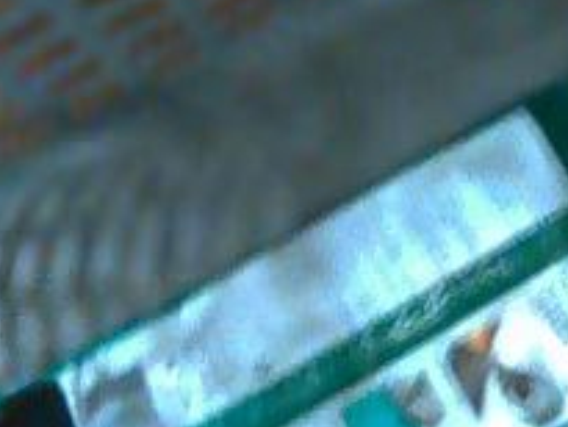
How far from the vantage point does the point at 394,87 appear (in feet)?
1.351

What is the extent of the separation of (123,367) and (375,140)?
0.466ft

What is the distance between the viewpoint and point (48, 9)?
334 millimetres

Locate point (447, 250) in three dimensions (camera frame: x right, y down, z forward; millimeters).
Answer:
(71, 17, 391)

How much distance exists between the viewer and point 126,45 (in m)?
0.378

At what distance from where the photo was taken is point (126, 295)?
42.6cm

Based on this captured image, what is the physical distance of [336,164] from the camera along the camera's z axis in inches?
16.24

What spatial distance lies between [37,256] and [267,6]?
0.148 m

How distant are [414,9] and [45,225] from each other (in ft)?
0.619

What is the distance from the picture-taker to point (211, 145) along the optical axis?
1.399 feet

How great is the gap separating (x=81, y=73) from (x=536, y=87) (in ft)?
0.628

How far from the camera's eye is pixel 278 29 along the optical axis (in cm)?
41.8

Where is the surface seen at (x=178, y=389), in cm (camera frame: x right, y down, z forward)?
(-4.0, 7.2, 40.6)

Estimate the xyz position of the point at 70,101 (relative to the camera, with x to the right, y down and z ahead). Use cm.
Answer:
(-8.4, -4.7, 39.8)

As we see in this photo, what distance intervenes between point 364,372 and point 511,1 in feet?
0.593

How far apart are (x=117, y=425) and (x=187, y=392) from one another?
0.030 metres

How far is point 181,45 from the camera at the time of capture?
15.60 inches

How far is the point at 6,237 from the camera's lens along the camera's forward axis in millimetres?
437
